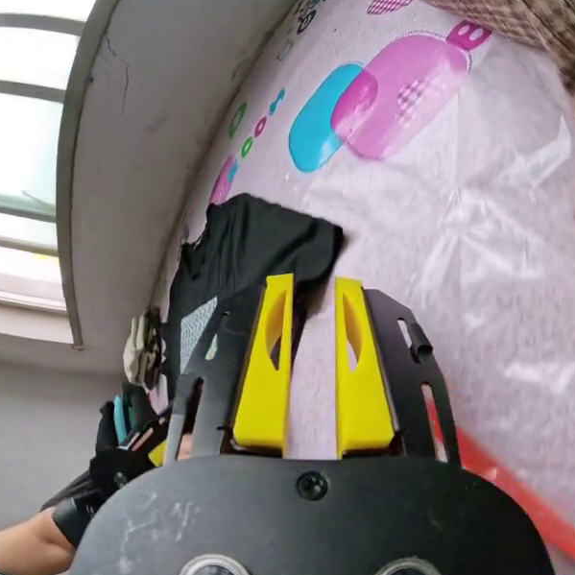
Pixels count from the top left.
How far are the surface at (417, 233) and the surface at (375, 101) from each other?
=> about 6.5 inches
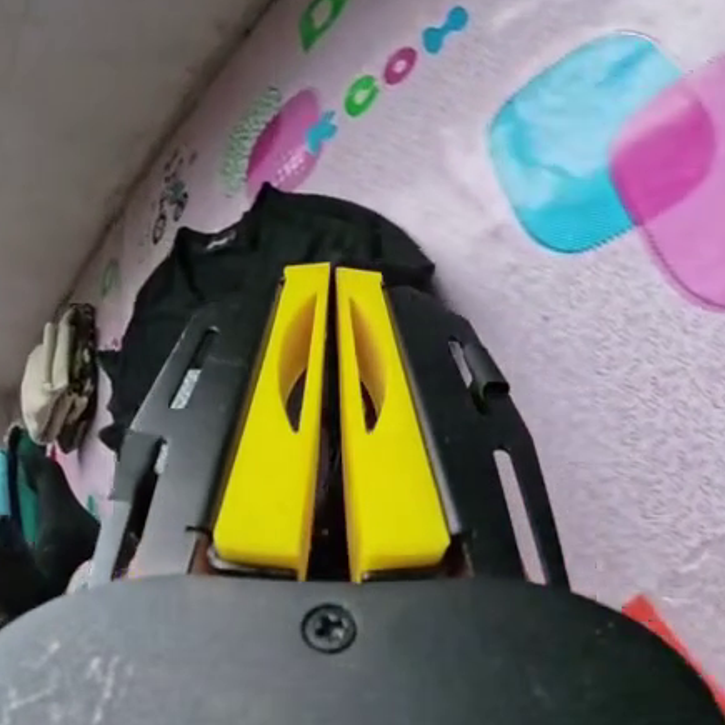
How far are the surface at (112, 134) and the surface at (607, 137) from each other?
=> about 37.0 inches
